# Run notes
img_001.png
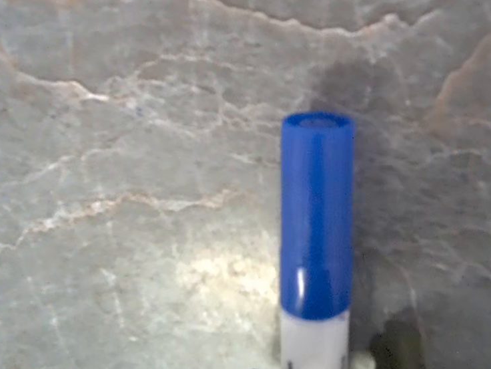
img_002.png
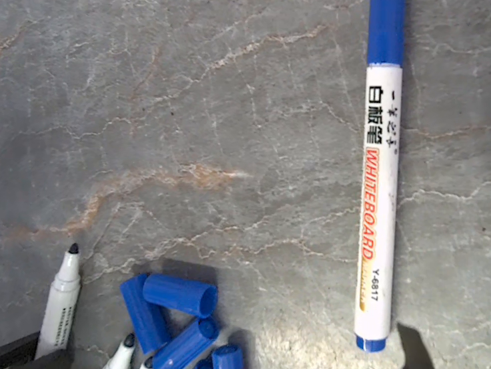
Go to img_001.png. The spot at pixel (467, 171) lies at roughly 7.5 cm from the camera.
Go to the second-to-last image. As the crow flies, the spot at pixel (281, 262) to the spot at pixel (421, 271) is 2.7 cm.
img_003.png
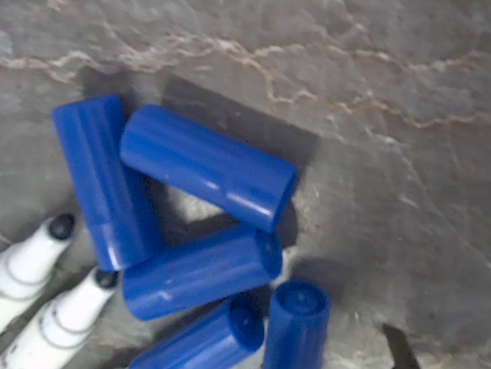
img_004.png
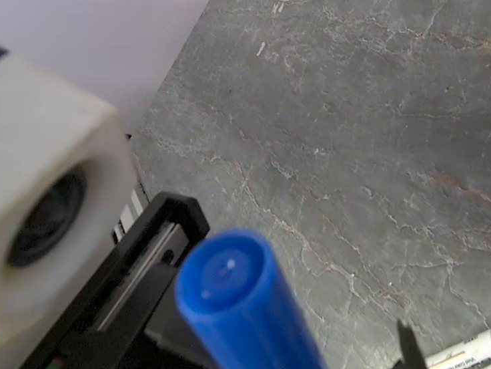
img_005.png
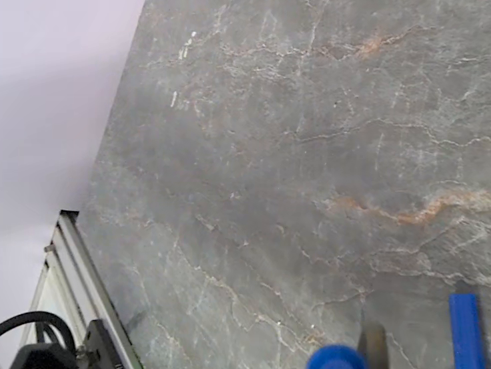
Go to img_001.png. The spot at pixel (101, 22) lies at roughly 9.8 cm from the camera.
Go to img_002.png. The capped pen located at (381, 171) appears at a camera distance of 15.9 cm.
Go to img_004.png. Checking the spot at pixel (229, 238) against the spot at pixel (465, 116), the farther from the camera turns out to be the spot at pixel (465, 116).
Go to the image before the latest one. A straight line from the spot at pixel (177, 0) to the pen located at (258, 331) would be 64.4 cm long.
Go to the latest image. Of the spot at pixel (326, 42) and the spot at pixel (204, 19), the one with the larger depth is the spot at pixel (204, 19).
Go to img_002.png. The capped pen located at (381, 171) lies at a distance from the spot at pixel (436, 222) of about 2.9 cm.
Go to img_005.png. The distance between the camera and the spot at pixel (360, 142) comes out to 28.5 cm.
